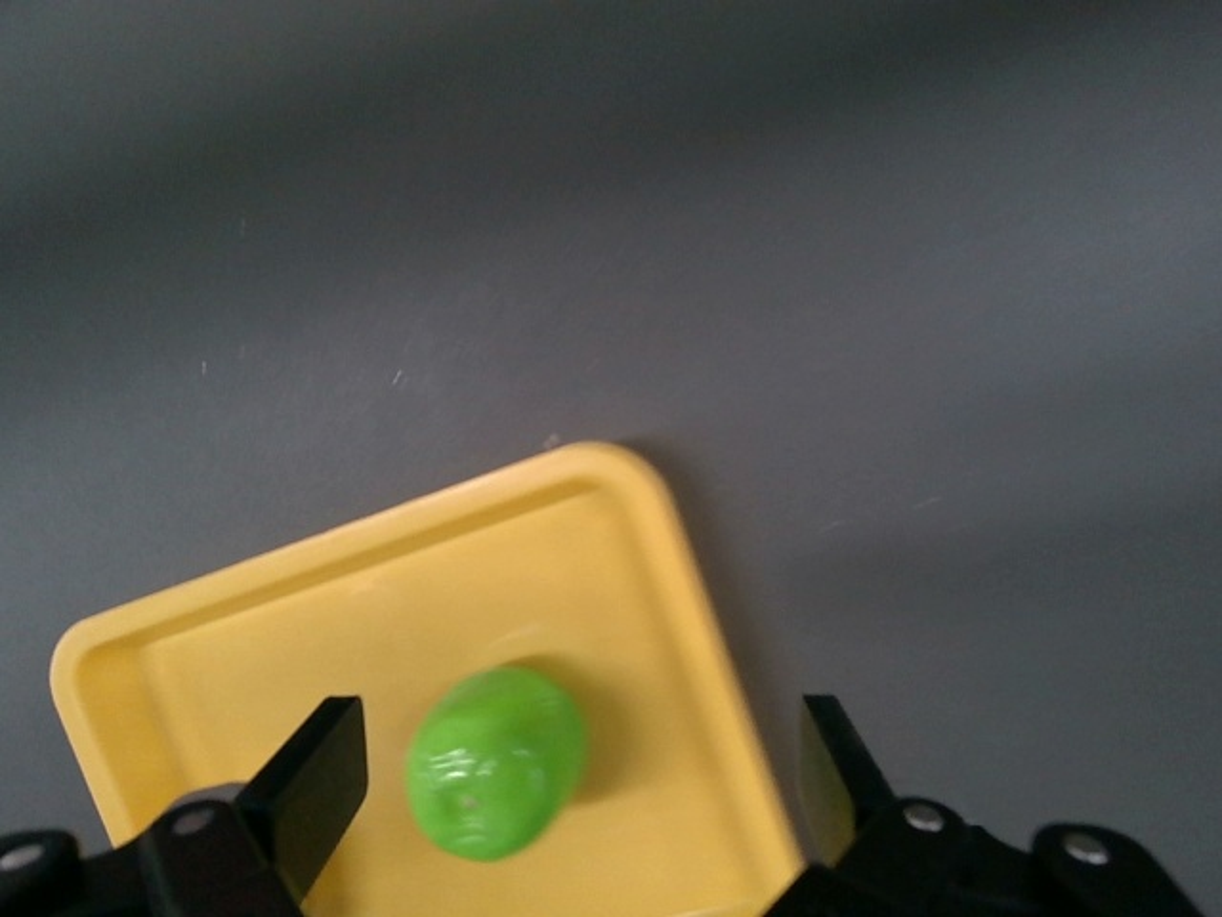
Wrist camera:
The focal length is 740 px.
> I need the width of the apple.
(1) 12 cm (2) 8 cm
2
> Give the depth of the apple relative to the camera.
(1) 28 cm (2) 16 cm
1
